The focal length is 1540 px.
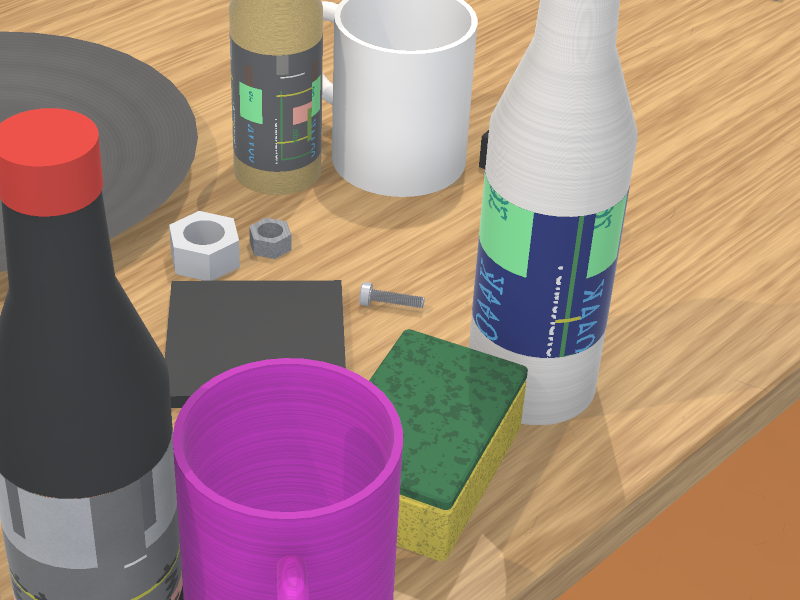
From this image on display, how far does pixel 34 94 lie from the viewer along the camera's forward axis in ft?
2.860

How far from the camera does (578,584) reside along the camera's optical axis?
1675mm

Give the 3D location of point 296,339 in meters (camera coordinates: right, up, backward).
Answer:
(-0.048, -0.018, -0.715)

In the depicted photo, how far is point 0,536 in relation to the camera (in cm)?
62.3

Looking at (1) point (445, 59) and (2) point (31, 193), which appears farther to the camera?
(1) point (445, 59)

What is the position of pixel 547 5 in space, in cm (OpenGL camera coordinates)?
(5.6, 11.1, -58.1)

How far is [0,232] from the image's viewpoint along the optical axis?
0.774 metres

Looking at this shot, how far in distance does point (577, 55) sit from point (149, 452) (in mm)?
225

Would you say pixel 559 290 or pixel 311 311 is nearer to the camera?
pixel 559 290

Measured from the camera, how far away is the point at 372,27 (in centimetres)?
83.0

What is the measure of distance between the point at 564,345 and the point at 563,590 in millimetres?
103

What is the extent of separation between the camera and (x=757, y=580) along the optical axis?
1690 mm

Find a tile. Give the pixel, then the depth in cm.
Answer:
(249,327), 72.0 cm

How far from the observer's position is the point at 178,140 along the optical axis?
0.821 meters

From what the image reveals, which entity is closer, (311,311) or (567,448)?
(567,448)

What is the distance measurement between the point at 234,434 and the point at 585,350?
0.603ft

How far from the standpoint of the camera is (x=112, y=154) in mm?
830

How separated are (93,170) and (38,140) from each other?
0.017 metres
